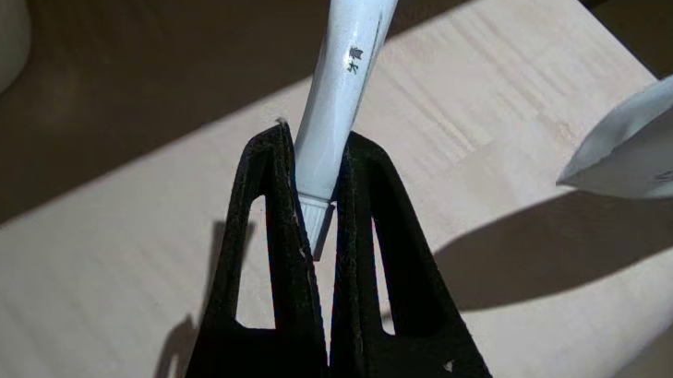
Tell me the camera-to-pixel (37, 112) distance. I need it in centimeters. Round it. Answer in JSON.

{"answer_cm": 27}

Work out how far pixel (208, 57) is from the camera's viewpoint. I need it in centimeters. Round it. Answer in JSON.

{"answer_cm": 31}

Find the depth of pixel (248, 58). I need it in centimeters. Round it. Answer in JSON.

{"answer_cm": 32}

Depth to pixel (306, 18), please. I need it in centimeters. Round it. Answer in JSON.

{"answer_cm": 34}

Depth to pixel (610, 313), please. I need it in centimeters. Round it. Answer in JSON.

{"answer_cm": 32}

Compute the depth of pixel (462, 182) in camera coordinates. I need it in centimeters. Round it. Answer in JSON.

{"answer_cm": 32}

